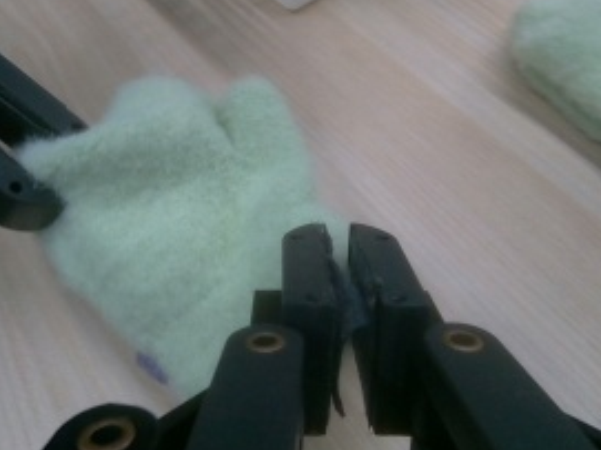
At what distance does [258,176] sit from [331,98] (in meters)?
0.08

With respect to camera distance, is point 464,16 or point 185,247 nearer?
point 185,247

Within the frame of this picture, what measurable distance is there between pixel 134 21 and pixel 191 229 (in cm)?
16.7

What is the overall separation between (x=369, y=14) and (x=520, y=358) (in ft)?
0.50

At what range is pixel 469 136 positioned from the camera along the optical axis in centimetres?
17.3

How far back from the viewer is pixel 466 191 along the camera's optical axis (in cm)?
16.2

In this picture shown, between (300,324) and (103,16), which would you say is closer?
(300,324)

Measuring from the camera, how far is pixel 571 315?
13.8 centimetres

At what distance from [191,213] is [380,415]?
0.194 ft

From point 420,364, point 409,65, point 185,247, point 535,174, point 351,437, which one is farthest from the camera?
point 409,65

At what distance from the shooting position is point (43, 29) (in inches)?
9.18

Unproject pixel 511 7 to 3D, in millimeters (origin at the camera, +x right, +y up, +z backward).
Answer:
(88, 91, -204)

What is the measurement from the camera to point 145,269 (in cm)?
10.0

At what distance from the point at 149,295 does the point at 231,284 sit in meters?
0.02

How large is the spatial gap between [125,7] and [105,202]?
163 millimetres

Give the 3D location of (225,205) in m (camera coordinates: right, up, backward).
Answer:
(-0.017, 0.005, -0.111)

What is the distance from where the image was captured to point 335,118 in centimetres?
18.4

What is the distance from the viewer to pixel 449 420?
59 millimetres

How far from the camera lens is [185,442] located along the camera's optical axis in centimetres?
5.6

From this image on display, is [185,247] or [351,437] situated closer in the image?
[185,247]

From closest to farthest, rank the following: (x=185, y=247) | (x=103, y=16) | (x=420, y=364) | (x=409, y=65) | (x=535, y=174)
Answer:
1. (x=420, y=364)
2. (x=185, y=247)
3. (x=535, y=174)
4. (x=409, y=65)
5. (x=103, y=16)

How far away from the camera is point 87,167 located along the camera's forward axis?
0.11 meters

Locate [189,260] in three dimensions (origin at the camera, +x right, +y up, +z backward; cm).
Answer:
(-2.3, -0.7, -10.1)
